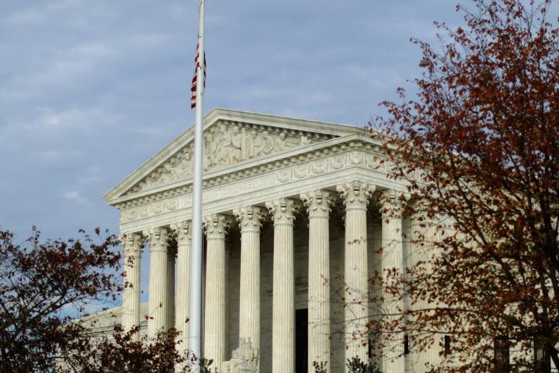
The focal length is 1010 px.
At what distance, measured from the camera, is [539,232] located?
19.5 meters

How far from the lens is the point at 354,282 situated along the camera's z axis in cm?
5381

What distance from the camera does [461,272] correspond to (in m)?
20.3

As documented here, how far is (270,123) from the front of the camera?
59.3m

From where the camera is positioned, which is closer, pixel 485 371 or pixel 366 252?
pixel 485 371

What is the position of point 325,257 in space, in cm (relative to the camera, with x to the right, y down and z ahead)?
(256, 395, 5609)

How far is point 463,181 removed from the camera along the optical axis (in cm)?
2079

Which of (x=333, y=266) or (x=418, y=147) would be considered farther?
(x=333, y=266)

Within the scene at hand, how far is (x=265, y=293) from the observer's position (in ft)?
222

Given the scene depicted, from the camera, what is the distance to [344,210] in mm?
60982

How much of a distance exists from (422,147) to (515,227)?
2.80 m

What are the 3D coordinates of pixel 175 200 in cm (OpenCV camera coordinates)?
(-679, 93, 6654)

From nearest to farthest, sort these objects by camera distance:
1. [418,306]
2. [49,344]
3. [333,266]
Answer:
[49,344] < [418,306] < [333,266]

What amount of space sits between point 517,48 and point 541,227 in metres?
3.80

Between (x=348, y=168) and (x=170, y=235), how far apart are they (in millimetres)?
16565

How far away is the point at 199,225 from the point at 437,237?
17.1 meters

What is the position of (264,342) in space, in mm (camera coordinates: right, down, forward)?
(-991, 10199, 65871)

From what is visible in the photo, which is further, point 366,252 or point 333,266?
point 333,266

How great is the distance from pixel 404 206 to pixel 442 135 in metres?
1.65

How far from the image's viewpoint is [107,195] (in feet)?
230

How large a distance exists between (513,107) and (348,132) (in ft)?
116

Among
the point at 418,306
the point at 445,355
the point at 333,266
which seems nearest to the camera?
the point at 445,355

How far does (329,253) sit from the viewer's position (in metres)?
62.5
